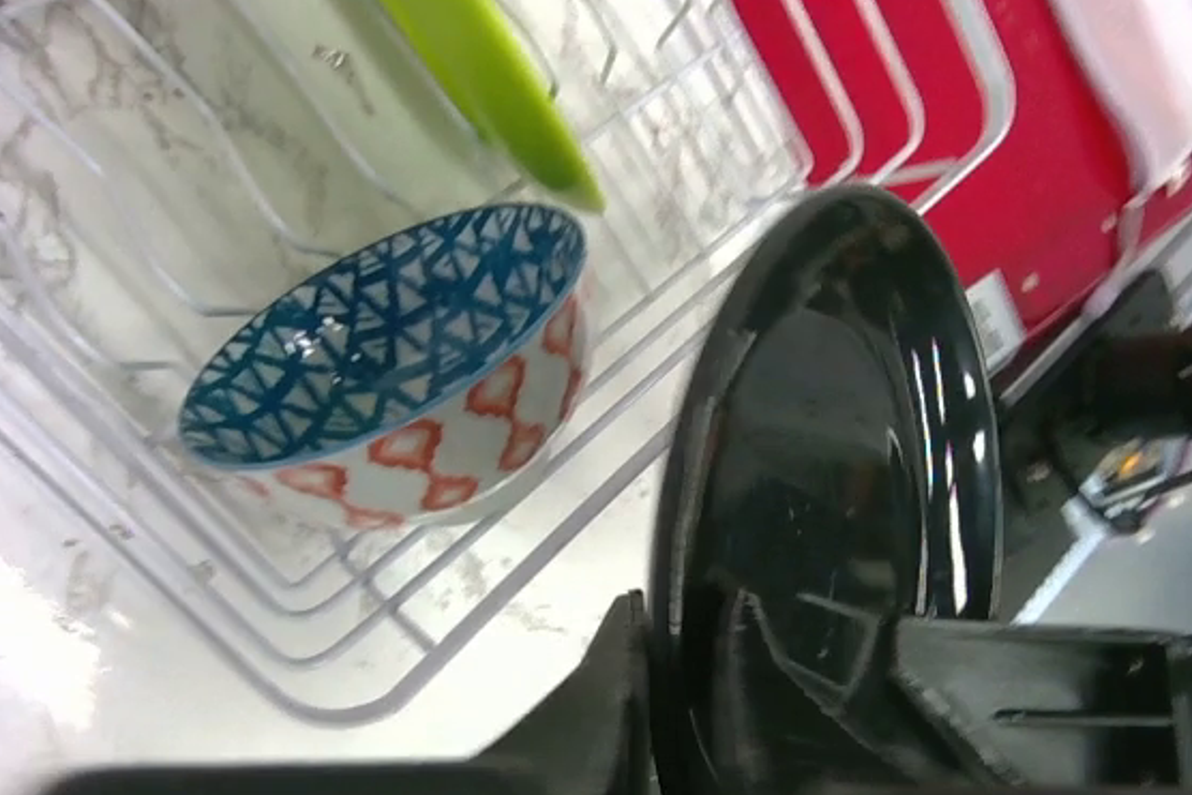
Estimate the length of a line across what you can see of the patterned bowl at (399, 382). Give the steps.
Physical size ≈ 9.3 cm
Opposite edges: (246, 484), (582, 269)
Size in the image = √((582 − 246)² + (484 − 269)²) = 399 px
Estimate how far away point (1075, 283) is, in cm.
49.6
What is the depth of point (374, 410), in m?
0.269
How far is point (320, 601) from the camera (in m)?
0.294
